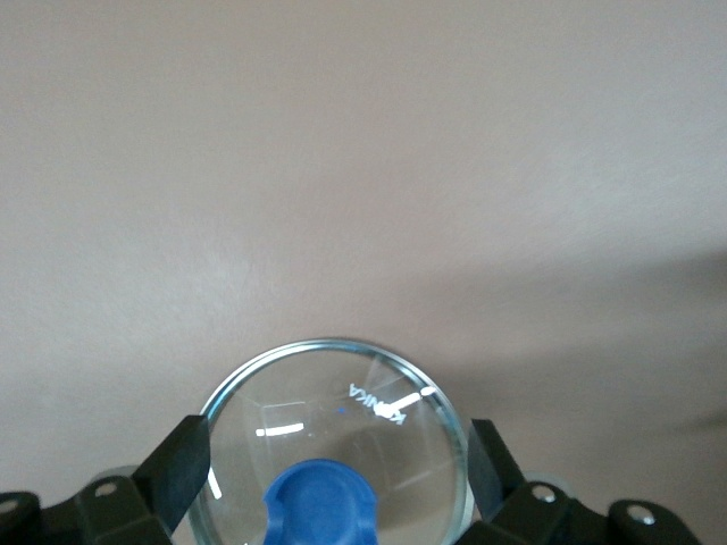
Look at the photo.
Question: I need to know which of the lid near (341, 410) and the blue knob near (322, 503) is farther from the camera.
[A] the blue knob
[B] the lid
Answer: [B] the lid

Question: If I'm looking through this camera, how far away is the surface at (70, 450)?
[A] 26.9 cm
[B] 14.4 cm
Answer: [A] 26.9 cm

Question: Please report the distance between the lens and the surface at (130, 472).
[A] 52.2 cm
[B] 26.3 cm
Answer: [B] 26.3 cm

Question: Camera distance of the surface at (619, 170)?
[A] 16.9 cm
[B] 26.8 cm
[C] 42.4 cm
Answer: [B] 26.8 cm

